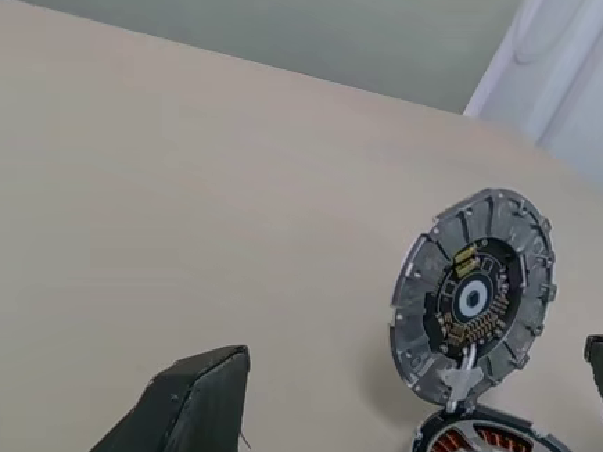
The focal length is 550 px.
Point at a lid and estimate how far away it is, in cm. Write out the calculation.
Location: (474, 291)
Edges: (424, 399), (520, 196)
Span in pixels = √((520 - 424)² + (399 - 196)²) = 225 px
Actual span ≈ 8.7 cm
Distance from the camera = focal length × actual span / span in pixels = 550 × 8.7 / 225 = 21.3 cm
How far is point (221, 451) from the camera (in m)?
0.09
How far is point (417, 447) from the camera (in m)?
0.20
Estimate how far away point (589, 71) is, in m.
1.01
